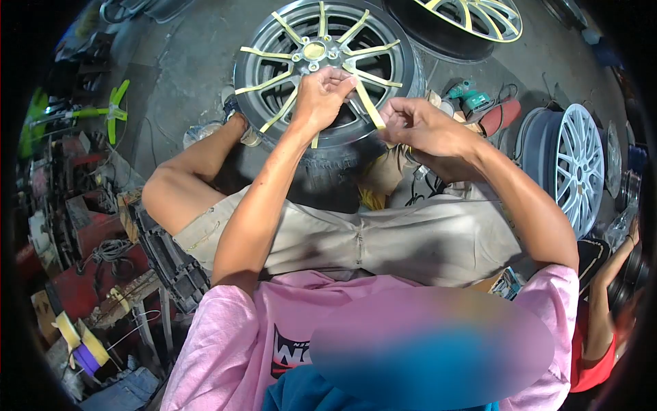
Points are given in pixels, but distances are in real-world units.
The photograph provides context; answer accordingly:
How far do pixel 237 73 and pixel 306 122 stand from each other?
0.349 metres

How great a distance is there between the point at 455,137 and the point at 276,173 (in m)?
0.233

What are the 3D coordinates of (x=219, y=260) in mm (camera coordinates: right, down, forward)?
(-160, 65, 259)

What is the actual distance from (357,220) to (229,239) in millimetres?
211

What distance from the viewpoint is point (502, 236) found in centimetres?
24.7

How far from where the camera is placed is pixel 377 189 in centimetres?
68.7

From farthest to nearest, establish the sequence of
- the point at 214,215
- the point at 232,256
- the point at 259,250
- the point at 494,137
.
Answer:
the point at 494,137 > the point at 214,215 > the point at 259,250 > the point at 232,256

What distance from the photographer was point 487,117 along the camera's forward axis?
1.789ft

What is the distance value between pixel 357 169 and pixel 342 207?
0.145 m

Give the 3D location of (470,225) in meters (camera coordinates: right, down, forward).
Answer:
(0.209, 0.017, 0.274)

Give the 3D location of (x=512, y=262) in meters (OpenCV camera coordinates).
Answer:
(0.299, 0.081, 0.252)

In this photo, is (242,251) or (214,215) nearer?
(242,251)

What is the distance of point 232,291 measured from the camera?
0.216 meters

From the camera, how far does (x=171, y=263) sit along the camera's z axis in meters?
0.566

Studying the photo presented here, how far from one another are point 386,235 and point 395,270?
2.41 inches

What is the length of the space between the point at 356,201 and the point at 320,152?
0.233 metres

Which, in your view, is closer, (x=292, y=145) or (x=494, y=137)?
(x=292, y=145)

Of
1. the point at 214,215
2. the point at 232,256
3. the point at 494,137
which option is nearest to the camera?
the point at 232,256

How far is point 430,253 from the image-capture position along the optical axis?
0.299 m

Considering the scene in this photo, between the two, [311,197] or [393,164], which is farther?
[311,197]

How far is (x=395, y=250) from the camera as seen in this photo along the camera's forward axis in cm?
31.4

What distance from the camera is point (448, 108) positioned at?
0.526 meters

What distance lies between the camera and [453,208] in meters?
0.298
